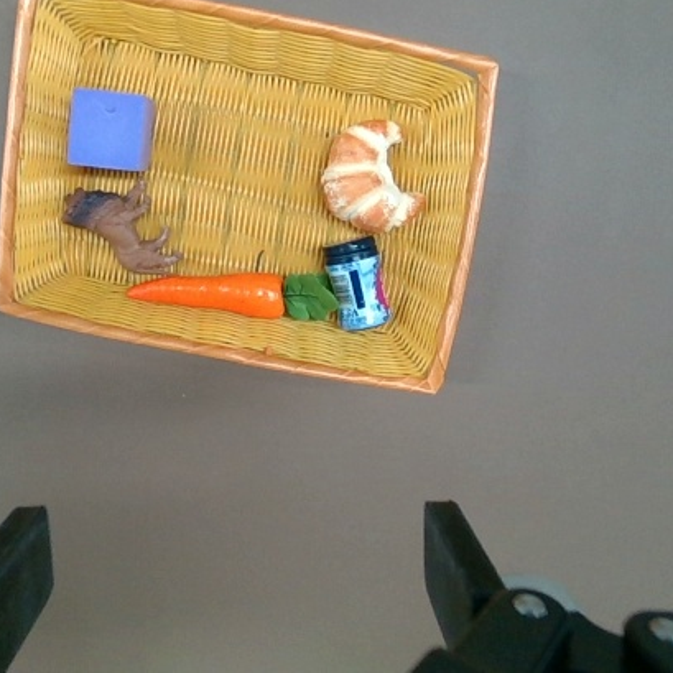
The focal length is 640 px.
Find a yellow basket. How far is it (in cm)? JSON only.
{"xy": [254, 89], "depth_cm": 56.8}
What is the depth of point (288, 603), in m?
0.618
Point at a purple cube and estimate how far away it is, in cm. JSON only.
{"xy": [111, 122], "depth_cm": 51.3}
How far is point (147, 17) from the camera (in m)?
0.517
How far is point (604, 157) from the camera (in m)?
0.578
